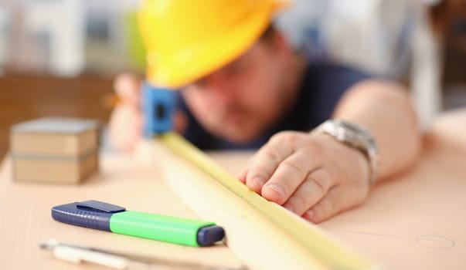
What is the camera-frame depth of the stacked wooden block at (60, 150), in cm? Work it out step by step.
Edges: (9, 150), (98, 150)
Real size across the line of sight ≈ 12.3 cm
Size in the image = 98 − 9 = 89 px
Focal length ≈ 510 px
Depth = focal length × real size / size in the image = 510 × 12.3 / 89 = 70.5 cm
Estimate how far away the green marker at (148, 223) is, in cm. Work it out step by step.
Edges: (52, 207), (223, 238)
Real size across the line of sight ≈ 16.0 cm
Size in the image = √((223 − 52)² + (238 − 207)²) = 174 px
Depth = focal length × real size / size in the image = 510 × 16.0 / 174 = 46.9 cm
